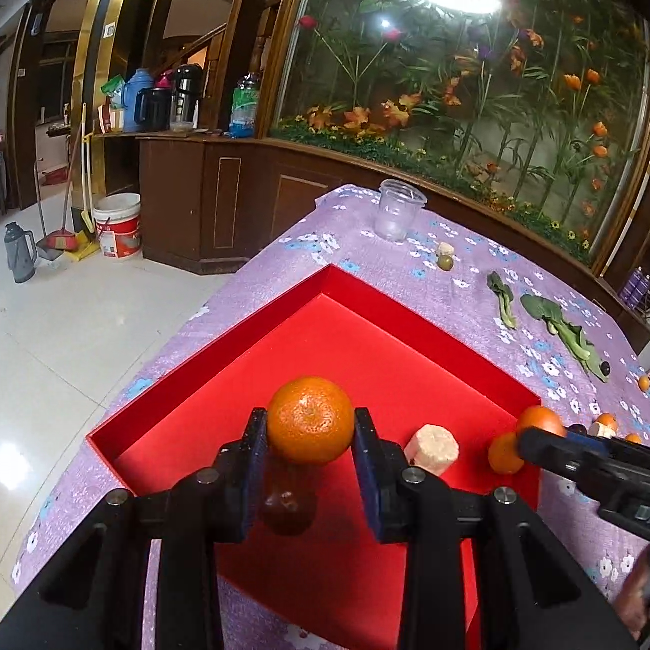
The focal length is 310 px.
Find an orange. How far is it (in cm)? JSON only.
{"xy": [310, 414], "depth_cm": 10.5}
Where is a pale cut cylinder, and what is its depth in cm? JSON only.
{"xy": [432, 448], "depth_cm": 16.7}
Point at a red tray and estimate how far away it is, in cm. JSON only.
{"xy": [330, 581], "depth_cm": 11.9}
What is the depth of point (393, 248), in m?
0.445
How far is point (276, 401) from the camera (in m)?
0.113
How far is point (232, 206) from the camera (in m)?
1.381
